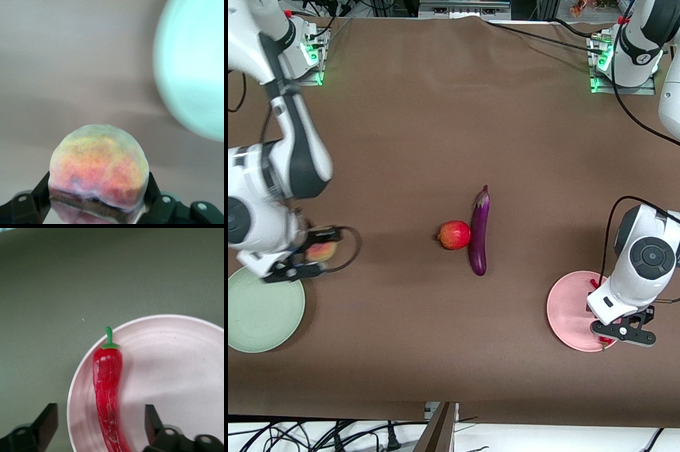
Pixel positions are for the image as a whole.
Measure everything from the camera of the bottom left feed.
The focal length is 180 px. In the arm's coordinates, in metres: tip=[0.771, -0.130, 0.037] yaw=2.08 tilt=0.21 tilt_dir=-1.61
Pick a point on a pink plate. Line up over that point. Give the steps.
Pink plate: pixel (186, 382)
Going straight down, the gripper lands at: (104, 405)
Gap right in the picture ≈ 0.081 m
Gap up in the picture ≈ 0.020 m
Picture right, in the arm's axes = (cos(yaw), sin(yaw)) = (cos(2.08), sin(2.08)) = (-0.487, 0.873)
Picture up, in the arm's axes = (-sin(yaw), cos(yaw)) = (-0.873, -0.487)
Move = gap right * picture right + gap up * picture up = 0.081 * (-0.487, 0.873) + 0.020 * (-0.873, -0.487) = (-0.057, 0.061) m
New position = tip + move = (0.771, -0.130) + (-0.057, 0.061) = (0.714, -0.069) m
Length of the move = sqrt((-0.057)^2 + 0.061^2) = 0.083 m
Lined up before moving (within 0.02 m)? 0.083 >= 0.02, so no
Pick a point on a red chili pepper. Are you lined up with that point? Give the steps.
Red chili pepper: pixel (109, 396)
Going straight down, the gripper lands at: (104, 405)
Gap right in the picture ≈ 0.004 m
Gap up in the picture ≈ 0.010 m
Picture right, in the arm's axes = (cos(yaw), sin(yaw)) = (cos(2.08), sin(2.08)) = (-0.487, 0.873)
Picture up, in the arm's axes = (-sin(yaw), cos(yaw)) = (-0.873, -0.487)
Move = gap right * picture right + gap up * picture up = 0.004 * (-0.487, 0.873) + 0.010 * (-0.873, -0.487) = (-0.011, -0.001) m
New position = tip + move = (0.771, -0.130) + (-0.011, -0.001) = (0.760, -0.131) m
Length of the move = sqrt((-0.011)^2 + (-0.001)^2) = 0.011 m
Lined up (within 0.02 m)? 0.011 < 0.02, so yes
